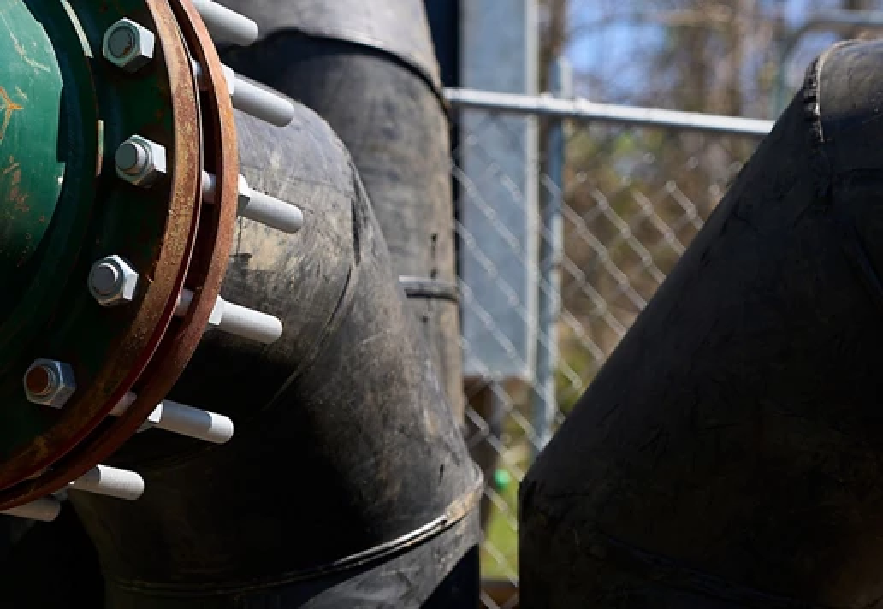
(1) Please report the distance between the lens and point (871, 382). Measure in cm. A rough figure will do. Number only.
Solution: 164
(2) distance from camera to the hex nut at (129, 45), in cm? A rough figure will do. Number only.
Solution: 148
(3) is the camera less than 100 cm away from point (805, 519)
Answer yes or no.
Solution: No.
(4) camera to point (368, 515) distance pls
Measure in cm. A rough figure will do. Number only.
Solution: 179
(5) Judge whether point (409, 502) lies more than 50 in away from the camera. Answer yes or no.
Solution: Yes.
